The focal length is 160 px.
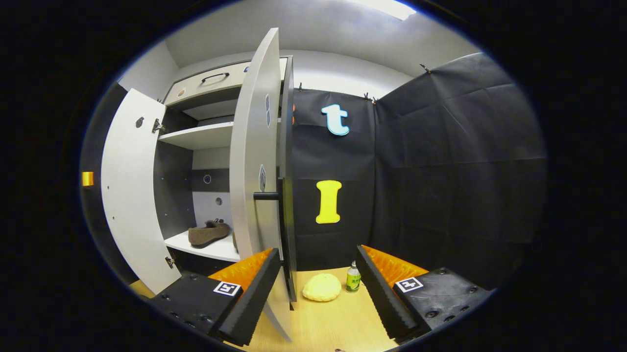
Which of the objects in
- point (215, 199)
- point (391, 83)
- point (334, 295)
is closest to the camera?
point (334, 295)

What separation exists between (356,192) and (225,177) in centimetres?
79.0

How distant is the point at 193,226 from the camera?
0.58m

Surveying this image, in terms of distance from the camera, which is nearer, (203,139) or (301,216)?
(203,139)

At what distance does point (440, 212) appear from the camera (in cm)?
55.1

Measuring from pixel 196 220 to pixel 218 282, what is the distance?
0.78 metres

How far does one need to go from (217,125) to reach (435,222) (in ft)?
3.29

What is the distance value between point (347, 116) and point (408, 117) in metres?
0.44

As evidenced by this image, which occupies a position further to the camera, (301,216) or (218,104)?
(301,216)

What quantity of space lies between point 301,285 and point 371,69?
2079 millimetres

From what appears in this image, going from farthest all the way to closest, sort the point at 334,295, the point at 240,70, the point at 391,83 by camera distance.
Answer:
the point at 391,83, the point at 334,295, the point at 240,70

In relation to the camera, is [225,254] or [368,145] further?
[368,145]

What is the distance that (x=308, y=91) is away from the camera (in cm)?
98.0

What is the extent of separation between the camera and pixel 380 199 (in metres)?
0.96

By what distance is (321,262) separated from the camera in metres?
0.95

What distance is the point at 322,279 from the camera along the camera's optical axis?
0.57m

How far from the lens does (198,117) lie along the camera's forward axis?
56.6 centimetres

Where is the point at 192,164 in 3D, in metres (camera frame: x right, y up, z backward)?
(-0.614, 0.089, -0.604)

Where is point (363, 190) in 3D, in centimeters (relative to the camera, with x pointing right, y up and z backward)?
(32.6, -7.9, -101.6)

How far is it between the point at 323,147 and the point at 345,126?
24.2 cm

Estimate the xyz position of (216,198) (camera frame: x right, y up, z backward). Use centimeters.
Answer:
(-45.8, -9.6, -62.1)

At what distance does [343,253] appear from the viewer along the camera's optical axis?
984 mm

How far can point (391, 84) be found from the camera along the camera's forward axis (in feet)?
3.79
